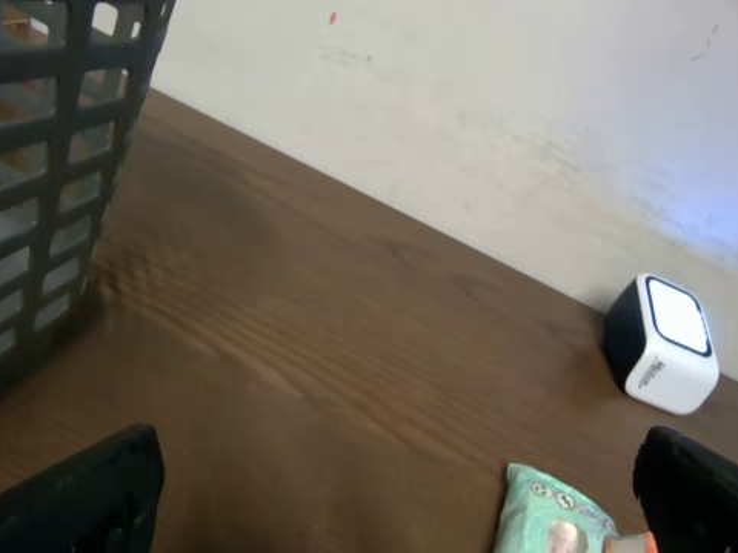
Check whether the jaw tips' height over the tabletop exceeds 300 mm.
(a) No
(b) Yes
(a) No

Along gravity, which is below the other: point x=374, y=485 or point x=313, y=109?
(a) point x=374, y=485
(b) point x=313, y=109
(a) point x=374, y=485

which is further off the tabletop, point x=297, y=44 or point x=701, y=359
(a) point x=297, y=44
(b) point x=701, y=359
(a) point x=297, y=44

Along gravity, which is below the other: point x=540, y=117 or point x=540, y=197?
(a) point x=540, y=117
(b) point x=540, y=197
(b) point x=540, y=197

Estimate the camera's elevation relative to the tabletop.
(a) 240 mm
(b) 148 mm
(a) 240 mm

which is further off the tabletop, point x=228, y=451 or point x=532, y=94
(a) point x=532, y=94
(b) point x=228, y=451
(a) point x=532, y=94

